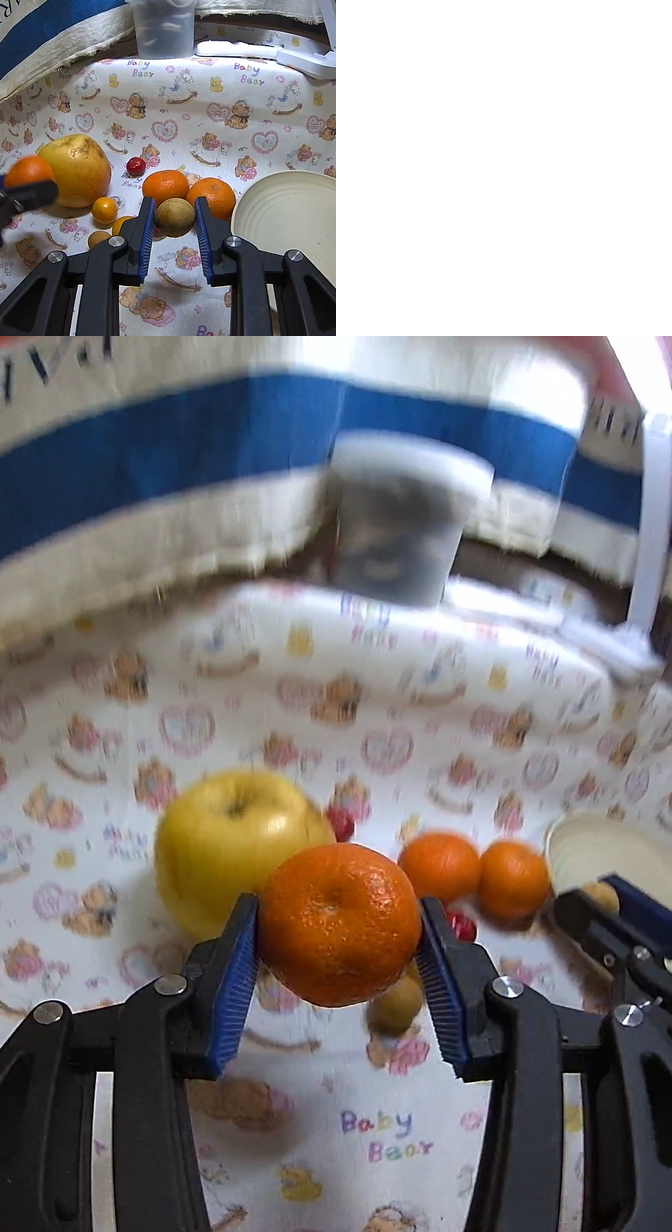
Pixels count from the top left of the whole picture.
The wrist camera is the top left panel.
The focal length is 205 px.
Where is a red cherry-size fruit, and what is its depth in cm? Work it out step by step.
Location: (136, 165)
Opposite edges: (136, 156), (136, 177)
Size in pixels = 177 − 156 = 21 px
Physical size ≈ 2.8 cm
Distance from the camera = focal length × physical size ÷ size in pixels = 205 × 2.8 ÷ 21 = 27.3 cm
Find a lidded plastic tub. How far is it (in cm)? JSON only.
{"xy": [163, 22], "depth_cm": 21.7}
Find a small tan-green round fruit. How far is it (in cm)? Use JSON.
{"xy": [175, 217], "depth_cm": 10.8}
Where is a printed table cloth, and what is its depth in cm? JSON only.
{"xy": [274, 131], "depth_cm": 23.7}
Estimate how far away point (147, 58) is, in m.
0.250
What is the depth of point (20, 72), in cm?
23.2
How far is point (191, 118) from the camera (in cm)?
25.7
